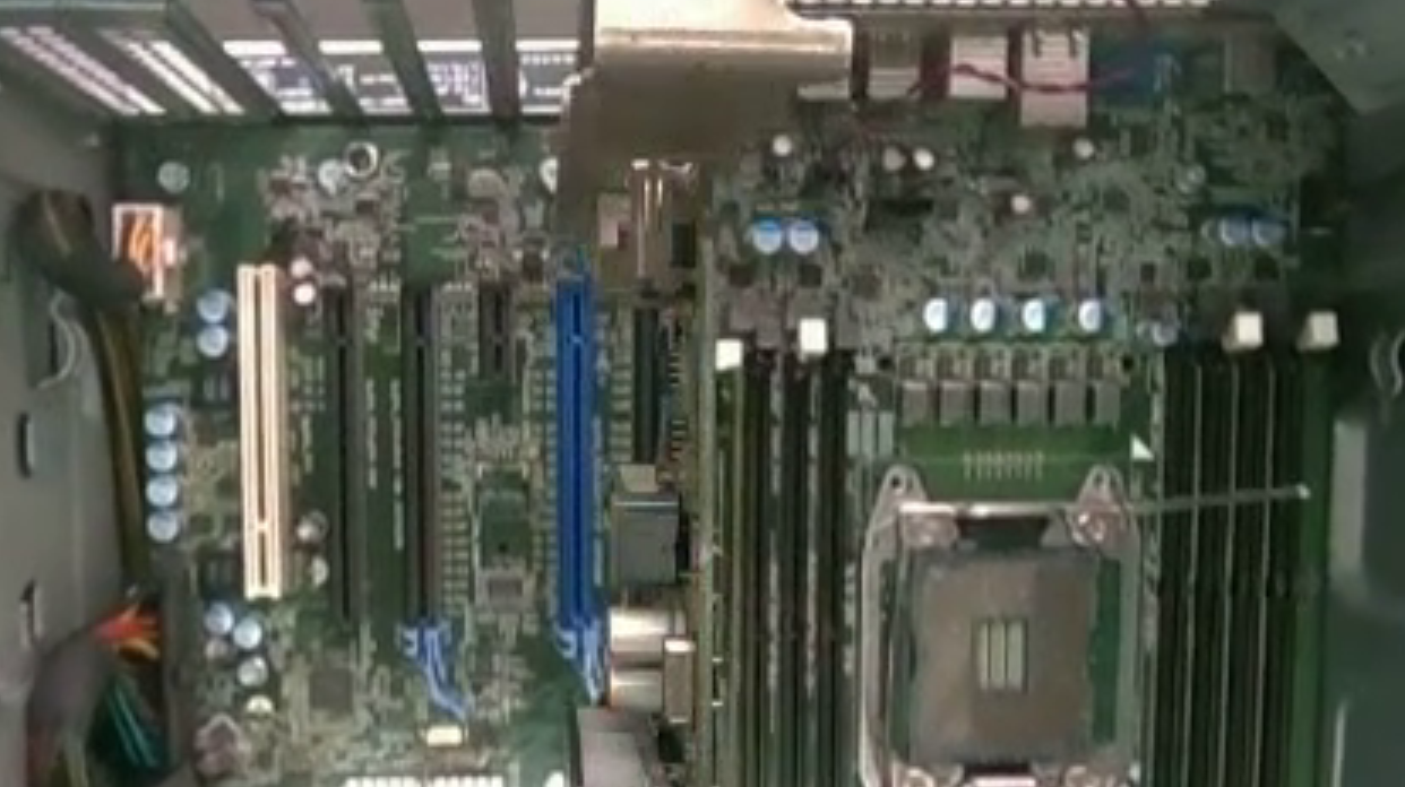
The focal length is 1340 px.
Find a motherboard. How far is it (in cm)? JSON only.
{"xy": [911, 496], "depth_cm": 36.2}
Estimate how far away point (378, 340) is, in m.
0.356
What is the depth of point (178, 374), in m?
0.354
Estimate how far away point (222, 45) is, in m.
0.276
